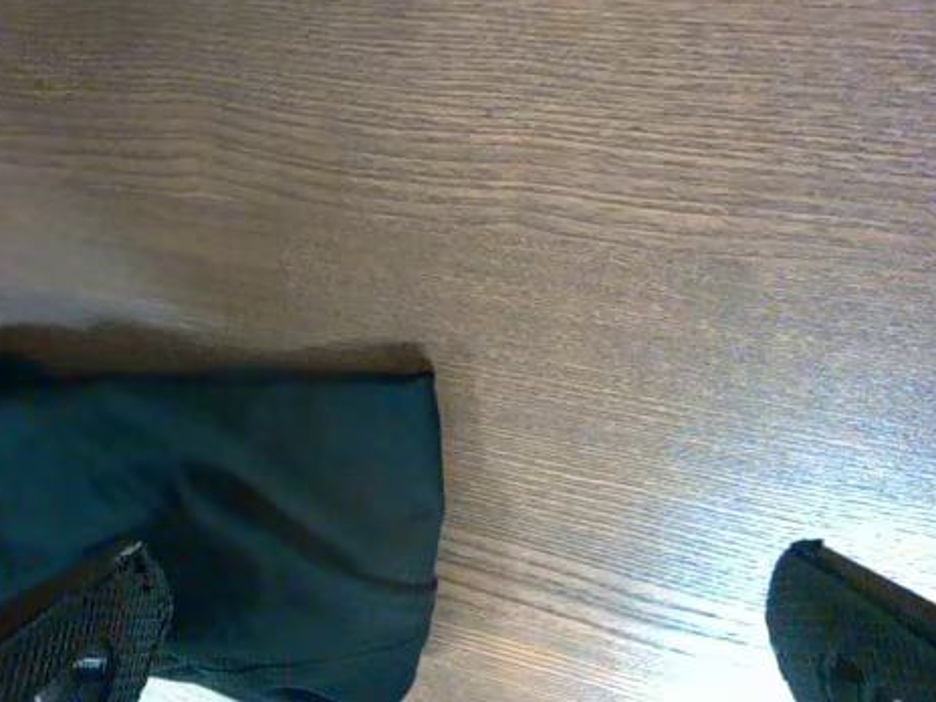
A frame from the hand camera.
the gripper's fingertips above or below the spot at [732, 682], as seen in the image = above
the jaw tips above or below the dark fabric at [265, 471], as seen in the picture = below
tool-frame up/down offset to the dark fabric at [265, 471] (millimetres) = down 102
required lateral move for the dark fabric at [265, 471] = left
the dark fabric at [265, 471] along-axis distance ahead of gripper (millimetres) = 164
